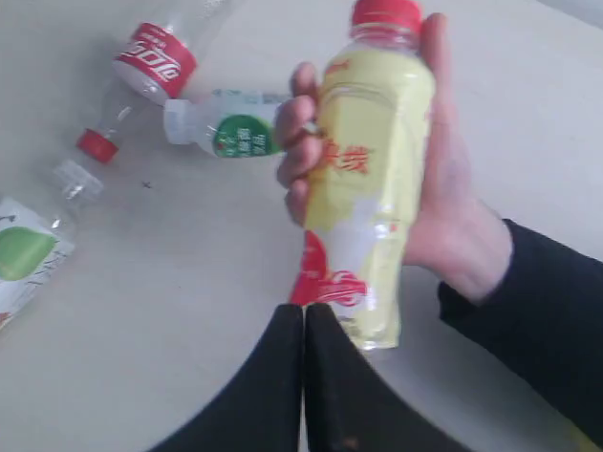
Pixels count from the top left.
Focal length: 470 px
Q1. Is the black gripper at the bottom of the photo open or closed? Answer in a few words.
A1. It is closed.

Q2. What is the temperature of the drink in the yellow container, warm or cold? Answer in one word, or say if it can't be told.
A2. Unknown

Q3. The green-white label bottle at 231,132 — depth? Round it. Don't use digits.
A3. Forty centimetres.

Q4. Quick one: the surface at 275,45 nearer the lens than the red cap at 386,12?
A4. No.

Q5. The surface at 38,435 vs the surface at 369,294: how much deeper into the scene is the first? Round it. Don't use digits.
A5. Twenty centimetres.

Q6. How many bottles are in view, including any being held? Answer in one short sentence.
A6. There are four bottles.

